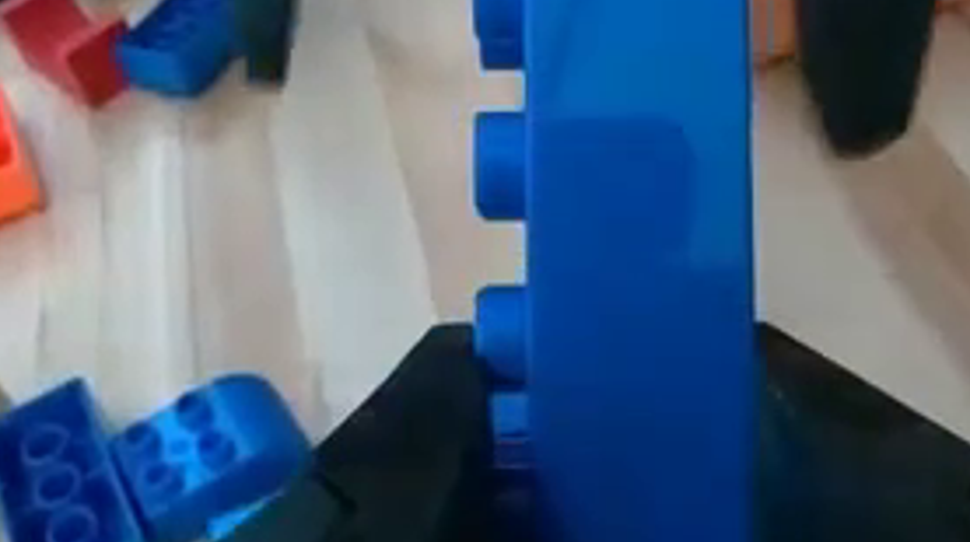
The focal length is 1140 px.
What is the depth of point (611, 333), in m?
0.097
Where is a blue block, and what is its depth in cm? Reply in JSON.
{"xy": [621, 330], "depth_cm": 9.7}
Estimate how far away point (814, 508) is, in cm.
7.8
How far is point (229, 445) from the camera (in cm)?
31.2
